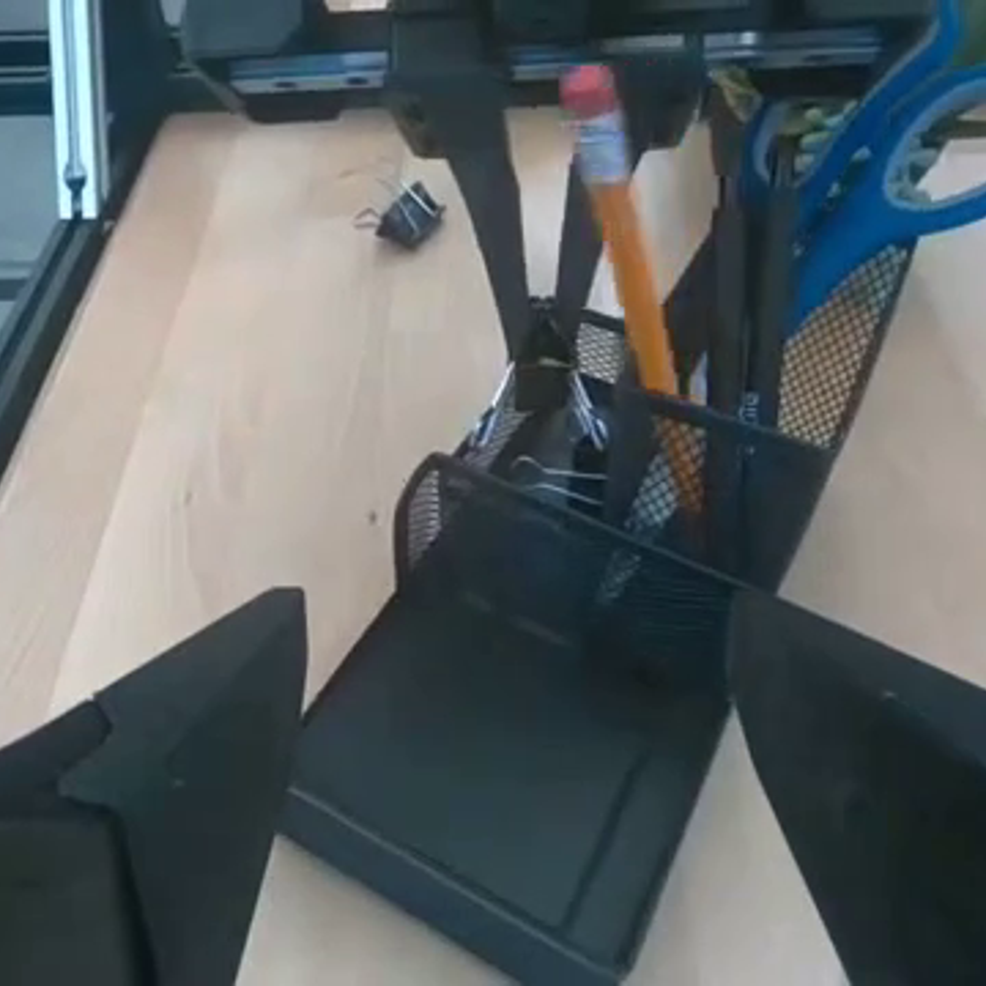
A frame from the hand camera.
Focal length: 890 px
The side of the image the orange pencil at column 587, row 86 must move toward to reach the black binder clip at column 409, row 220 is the left.
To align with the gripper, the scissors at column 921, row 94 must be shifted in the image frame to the left.
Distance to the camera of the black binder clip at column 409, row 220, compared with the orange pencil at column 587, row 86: farther.
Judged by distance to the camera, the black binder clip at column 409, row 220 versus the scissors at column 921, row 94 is farther.
